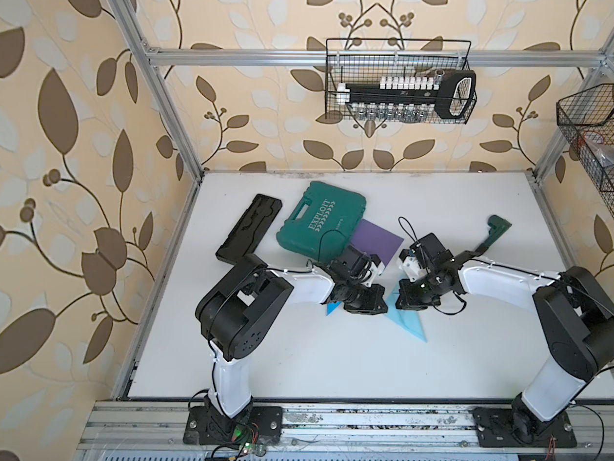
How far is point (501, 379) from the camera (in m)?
0.823
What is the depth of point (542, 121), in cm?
110.2
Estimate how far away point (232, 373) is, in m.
0.559
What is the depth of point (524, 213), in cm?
110.8
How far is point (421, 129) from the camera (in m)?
1.140
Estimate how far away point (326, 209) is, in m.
1.067
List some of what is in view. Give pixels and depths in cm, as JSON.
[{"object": "black foam tool tray", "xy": [243, 241], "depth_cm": 103.6}, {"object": "black socket set holder", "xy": [448, 94], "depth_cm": 85.6}, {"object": "green plastic tool case", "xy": [323, 224], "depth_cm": 103.6}]
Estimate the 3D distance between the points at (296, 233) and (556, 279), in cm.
66.8
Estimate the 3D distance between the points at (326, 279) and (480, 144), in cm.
77.3
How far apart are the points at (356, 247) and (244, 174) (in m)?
0.622
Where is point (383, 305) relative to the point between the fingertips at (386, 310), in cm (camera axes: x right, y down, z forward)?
-1.0, -1.8, -1.5
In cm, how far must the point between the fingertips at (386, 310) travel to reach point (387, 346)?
8.7
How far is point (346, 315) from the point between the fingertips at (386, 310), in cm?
11.0
